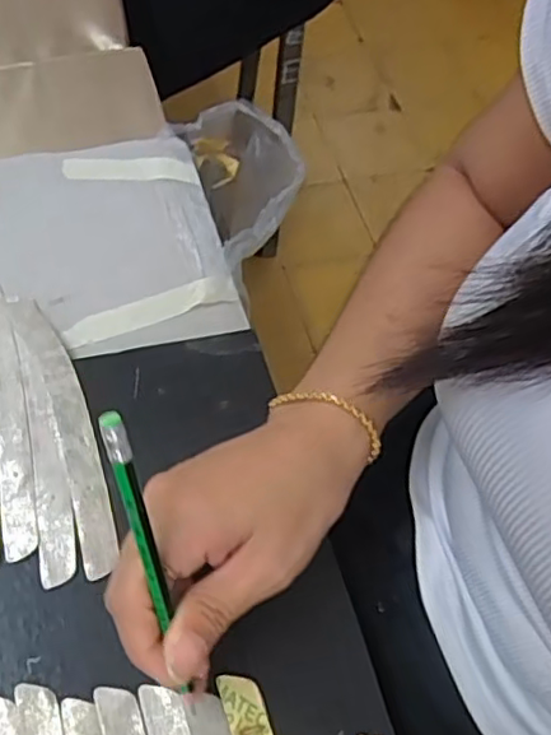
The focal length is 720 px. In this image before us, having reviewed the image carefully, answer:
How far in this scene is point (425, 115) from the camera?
1.752m

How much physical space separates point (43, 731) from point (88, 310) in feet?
0.810

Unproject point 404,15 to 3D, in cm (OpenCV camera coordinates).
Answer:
(28.4, -84.5, 189.2)

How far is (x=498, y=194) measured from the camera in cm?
40.2

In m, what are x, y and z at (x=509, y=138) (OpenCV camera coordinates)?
(0.110, -0.113, 0.397)

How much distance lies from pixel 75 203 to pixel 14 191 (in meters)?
0.044

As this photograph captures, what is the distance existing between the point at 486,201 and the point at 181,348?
0.177 m

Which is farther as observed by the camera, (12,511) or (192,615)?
(12,511)

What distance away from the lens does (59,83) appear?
549 millimetres

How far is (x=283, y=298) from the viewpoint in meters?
1.401

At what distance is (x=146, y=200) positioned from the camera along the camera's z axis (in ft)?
1.629

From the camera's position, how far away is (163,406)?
0.395m

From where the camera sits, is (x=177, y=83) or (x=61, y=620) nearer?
(x=61, y=620)

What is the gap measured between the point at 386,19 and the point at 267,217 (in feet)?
4.983

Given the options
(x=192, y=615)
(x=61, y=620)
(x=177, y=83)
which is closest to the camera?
(x=192, y=615)

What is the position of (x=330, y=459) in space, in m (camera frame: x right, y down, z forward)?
(0.019, 0.038, 0.304)

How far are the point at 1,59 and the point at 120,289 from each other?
24.9 centimetres

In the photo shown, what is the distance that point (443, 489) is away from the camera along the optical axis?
38.9 cm

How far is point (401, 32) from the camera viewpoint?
185.9cm

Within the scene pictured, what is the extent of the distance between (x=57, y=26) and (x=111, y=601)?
1.629 ft

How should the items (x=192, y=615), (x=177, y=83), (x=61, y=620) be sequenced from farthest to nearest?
(x=177, y=83) > (x=61, y=620) > (x=192, y=615)

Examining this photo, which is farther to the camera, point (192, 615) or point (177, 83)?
point (177, 83)

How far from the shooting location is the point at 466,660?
36.2cm
